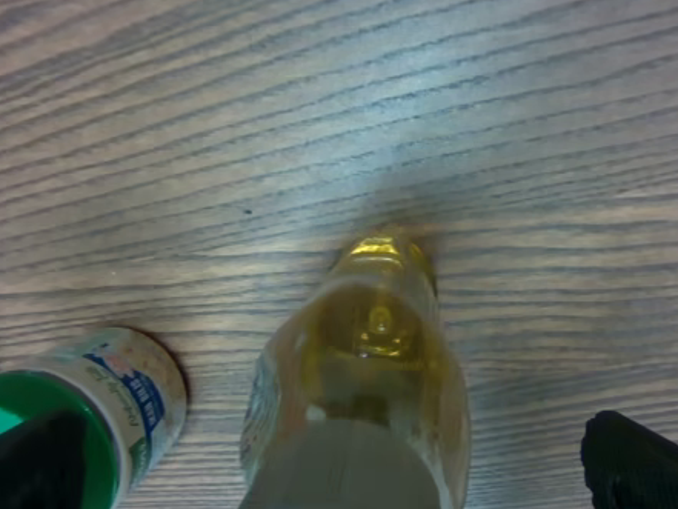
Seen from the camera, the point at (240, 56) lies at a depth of 21 cm.
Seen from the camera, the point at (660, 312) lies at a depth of 20 cm.
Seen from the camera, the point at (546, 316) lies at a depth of 21 cm.
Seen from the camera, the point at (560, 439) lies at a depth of 21 cm.
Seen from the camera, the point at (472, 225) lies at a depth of 21 cm.
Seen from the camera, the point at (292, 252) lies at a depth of 22 cm.
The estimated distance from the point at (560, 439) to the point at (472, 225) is 10 cm.
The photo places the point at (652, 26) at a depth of 19 cm.
